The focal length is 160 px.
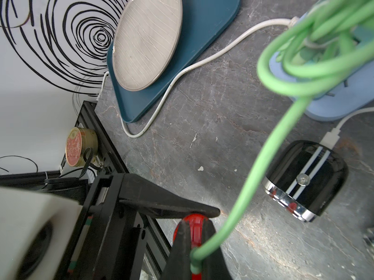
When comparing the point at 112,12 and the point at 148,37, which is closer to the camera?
the point at 148,37

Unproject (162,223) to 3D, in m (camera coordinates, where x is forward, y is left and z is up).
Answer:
(0.289, 0.044, -0.142)

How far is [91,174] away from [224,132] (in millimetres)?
363

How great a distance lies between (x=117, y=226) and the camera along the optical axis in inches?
4.71

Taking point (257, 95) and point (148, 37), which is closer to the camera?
point (257, 95)

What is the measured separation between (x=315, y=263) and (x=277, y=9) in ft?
0.914

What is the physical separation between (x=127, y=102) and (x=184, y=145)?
0.591 ft

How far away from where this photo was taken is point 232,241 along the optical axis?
0.688 feet

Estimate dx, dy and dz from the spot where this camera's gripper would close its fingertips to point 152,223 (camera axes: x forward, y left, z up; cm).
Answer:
(20.6, 7.0, -9.6)

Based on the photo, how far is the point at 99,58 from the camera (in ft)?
1.525

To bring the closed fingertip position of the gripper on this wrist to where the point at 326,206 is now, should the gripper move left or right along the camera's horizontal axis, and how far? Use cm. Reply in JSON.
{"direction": "right", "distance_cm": 12.3}

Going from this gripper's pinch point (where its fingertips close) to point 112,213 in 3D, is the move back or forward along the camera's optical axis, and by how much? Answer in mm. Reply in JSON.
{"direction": "forward", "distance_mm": 20}

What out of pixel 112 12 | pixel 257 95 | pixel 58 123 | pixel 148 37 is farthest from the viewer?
pixel 58 123

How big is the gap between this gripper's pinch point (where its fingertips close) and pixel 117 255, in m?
0.071

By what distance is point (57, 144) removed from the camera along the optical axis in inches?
21.49

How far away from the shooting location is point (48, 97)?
17.79 inches

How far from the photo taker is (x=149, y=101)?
0.304 meters

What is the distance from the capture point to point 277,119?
0.186 m

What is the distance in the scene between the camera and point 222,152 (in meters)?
0.227

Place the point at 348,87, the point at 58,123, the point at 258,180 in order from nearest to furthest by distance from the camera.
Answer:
1. the point at 258,180
2. the point at 348,87
3. the point at 58,123

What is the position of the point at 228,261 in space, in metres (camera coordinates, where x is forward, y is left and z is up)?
(0.213, -0.057, -0.155)

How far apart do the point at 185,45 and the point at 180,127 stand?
0.133m

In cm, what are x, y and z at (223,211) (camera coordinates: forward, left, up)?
(22.0, -5.2, -9.5)

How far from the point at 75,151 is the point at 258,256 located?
1.475ft

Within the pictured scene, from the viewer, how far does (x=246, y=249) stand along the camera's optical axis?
19.9 cm

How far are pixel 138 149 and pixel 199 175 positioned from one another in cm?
15.7

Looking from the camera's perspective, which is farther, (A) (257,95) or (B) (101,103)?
(B) (101,103)
